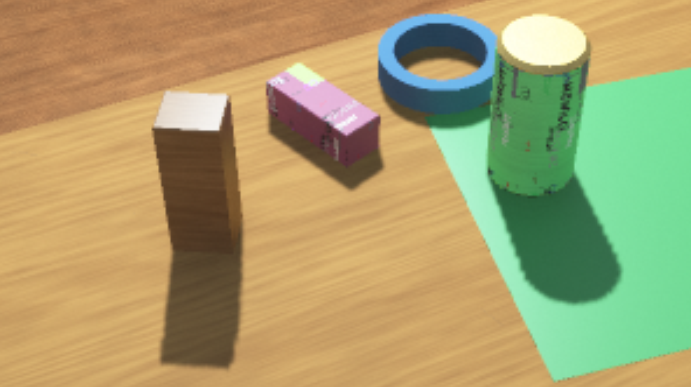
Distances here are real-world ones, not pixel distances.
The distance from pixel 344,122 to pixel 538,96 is 16 centimeters.
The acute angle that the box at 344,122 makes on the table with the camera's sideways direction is 46 degrees.
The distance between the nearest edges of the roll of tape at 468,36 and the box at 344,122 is 5 centimeters.
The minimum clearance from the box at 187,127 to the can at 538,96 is 19 centimeters.
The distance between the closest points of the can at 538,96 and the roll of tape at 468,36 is 5 centimeters.
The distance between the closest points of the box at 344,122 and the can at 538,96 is 8 centimeters.
